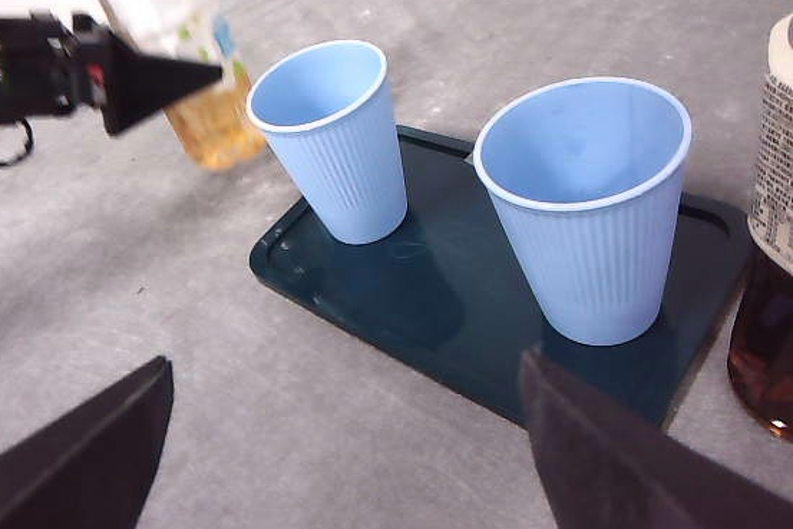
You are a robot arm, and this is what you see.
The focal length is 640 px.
Follow the gripper's pointing line: does it get within 5 cm of the tray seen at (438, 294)? Return a boolean.
false

How far should I advance the hand so its fingertips are level with the tray?
roughly 21.9 cm

